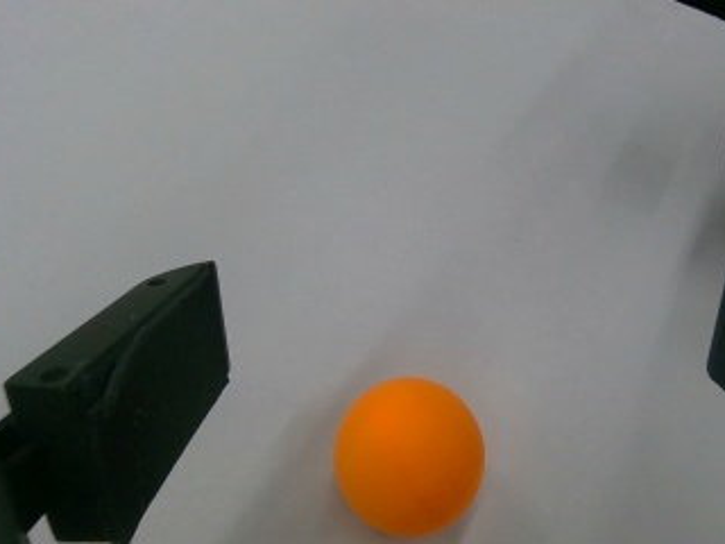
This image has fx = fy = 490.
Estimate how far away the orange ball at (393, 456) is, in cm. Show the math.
Real span ≈ 3.8 cm
Edge pixels: (334, 456), (483, 456)
Span in pixels = 483 - 334 = 149 px
Depth = focal length × real span / span in pixels = 490 × 3.8 / 149 = 12.5 cm
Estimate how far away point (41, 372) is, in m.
0.058
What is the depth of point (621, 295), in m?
0.200
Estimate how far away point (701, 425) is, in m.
0.173
